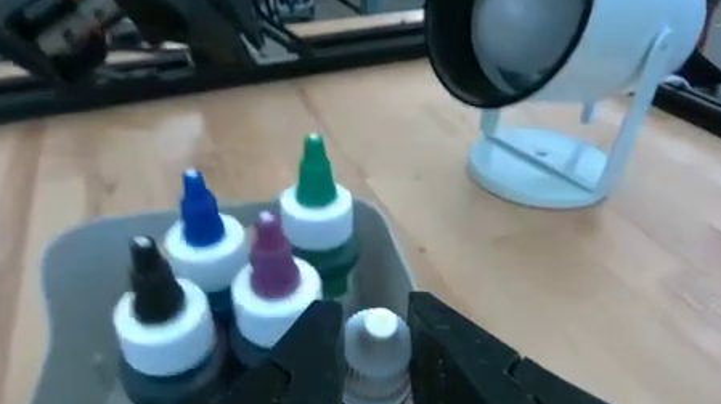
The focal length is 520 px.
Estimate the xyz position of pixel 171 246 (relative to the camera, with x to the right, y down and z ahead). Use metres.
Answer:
(-0.063, 0.015, 0.169)

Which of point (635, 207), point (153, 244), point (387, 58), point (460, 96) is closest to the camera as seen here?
point (153, 244)

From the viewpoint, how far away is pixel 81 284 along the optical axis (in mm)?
208

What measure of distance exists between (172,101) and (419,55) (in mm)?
281

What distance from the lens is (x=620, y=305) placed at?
291mm

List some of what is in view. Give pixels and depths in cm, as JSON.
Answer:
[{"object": "white-capped bottle", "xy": [371, 363], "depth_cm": 9.8}]

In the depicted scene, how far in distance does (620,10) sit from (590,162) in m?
0.14

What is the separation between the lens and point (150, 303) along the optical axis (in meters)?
0.14

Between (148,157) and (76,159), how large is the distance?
6.0cm

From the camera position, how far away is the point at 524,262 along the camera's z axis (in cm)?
32.0

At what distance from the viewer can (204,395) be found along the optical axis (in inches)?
5.98

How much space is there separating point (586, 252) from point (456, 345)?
10.97 inches

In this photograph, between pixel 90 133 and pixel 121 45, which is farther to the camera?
pixel 121 45

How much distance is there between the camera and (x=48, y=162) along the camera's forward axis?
407 millimetres

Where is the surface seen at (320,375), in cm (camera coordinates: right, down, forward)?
(-0.5, 2.3, 6.8)

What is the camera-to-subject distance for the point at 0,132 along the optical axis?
1.476 ft

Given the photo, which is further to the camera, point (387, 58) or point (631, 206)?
point (387, 58)

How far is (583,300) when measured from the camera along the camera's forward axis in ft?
0.96
